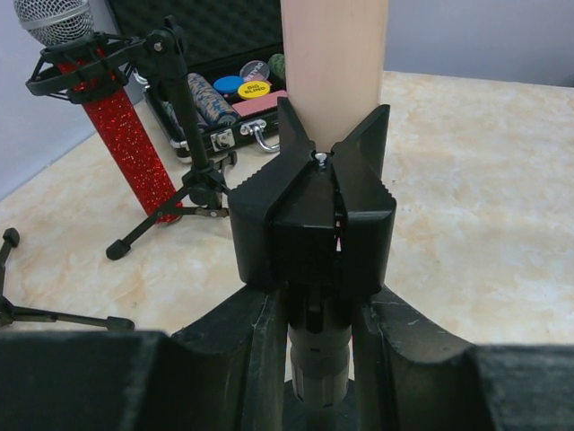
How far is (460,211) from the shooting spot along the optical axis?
1.323 feet

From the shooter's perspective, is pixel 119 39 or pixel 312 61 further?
pixel 119 39

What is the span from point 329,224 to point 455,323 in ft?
0.889

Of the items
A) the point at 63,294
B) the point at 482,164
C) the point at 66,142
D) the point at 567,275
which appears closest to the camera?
the point at 567,275

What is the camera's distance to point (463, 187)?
43.2cm

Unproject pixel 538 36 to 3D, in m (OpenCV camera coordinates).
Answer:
(0.421, -0.300, 0.610)

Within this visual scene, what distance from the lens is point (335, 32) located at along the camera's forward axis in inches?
4.49

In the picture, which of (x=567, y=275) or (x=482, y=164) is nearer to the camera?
(x=567, y=275)

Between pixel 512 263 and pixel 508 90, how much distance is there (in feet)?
1.230

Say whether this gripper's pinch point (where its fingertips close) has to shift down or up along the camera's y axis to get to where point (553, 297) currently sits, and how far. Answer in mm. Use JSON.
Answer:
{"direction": "down", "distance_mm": 52}

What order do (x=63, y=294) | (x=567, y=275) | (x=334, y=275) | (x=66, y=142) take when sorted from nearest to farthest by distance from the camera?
(x=334, y=275) → (x=567, y=275) → (x=63, y=294) → (x=66, y=142)

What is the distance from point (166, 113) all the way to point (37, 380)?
56.6 centimetres

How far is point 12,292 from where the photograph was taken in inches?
15.38

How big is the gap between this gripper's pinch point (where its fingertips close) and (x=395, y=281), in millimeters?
221

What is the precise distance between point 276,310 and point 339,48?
79mm

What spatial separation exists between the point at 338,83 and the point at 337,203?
0.048m

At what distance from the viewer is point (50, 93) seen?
31.2cm

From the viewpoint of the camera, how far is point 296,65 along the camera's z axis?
125mm

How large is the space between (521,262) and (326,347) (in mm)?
305

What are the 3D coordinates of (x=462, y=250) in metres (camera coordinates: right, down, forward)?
(0.172, 0.034, 0.366)

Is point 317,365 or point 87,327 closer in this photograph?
point 317,365

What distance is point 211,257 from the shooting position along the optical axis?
39.6 centimetres

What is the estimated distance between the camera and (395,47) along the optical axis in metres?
0.707

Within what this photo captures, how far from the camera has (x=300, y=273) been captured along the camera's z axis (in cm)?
9.9

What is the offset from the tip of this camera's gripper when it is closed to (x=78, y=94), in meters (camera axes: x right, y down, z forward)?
(-0.181, -0.117, 0.178)

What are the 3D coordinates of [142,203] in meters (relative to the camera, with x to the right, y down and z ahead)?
(-0.151, -0.013, 0.420)

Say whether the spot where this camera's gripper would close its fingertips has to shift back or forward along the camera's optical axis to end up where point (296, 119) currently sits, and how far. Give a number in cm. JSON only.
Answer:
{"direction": "back", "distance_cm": 1.9}
